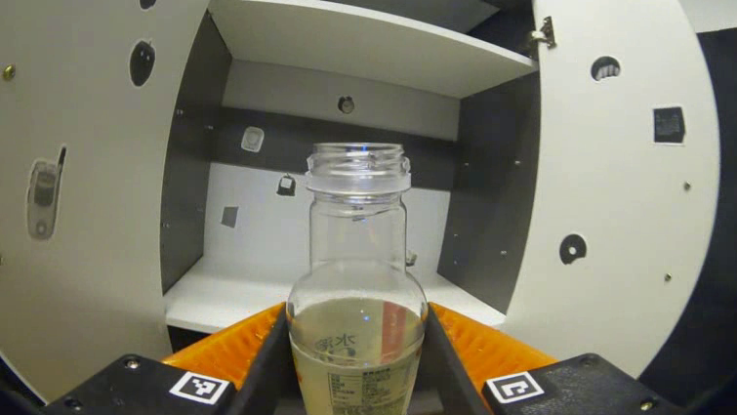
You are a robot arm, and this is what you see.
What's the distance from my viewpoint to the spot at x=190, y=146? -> 0.390 m.
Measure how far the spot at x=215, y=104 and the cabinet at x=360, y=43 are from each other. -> 0.276 m.
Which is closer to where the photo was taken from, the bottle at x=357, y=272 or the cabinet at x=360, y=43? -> The bottle.
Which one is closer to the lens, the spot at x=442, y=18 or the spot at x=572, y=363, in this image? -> The spot at x=572, y=363.
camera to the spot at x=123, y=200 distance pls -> 0.198 m.
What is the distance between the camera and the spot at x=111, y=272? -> 0.183 m.
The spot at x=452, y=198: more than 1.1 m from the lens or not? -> No.
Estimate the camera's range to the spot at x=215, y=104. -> 0.466 m.
